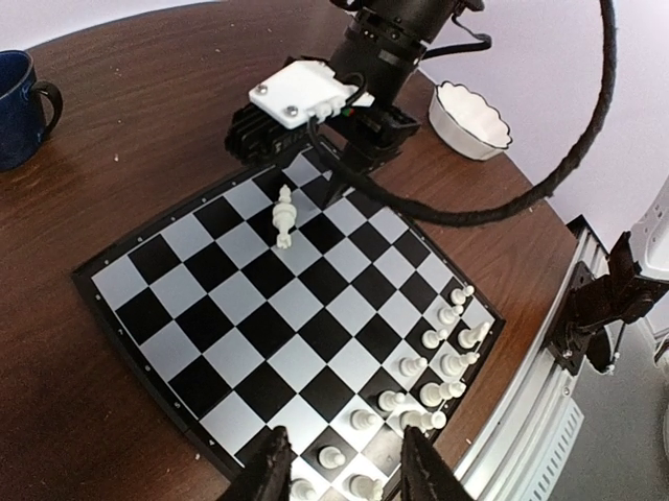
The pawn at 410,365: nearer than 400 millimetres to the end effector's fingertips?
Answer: Yes
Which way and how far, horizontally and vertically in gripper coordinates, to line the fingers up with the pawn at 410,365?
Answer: 49 millimetres right, then 97 millimetres down
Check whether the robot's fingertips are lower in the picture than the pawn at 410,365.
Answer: Yes
